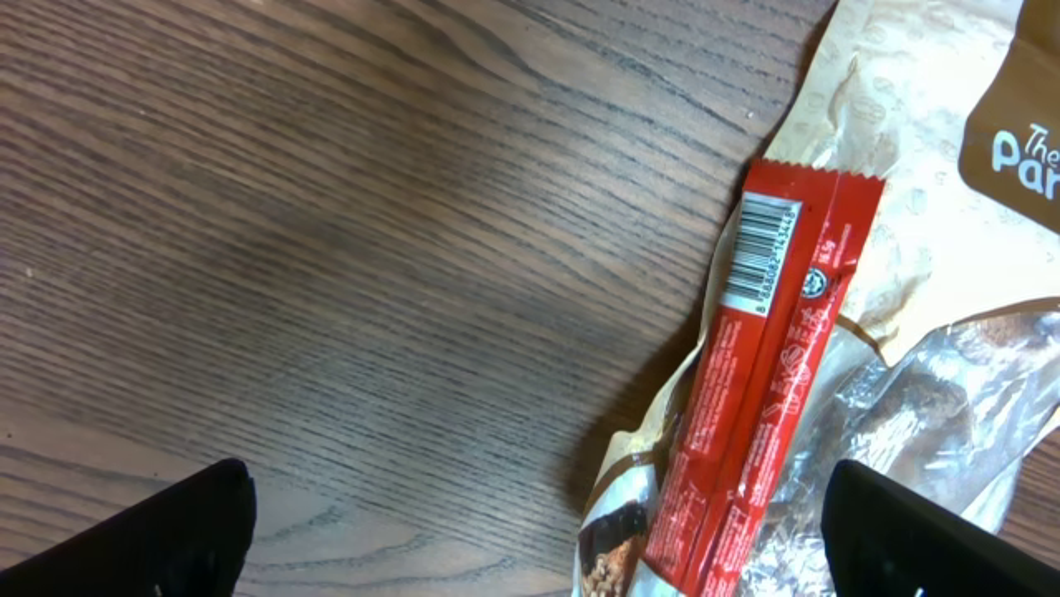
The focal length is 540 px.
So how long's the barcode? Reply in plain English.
Taking its longest dimension, the barcode measures about 0.033 m.

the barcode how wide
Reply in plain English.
From the image, the width of the barcode is estimated at 0.014 m.

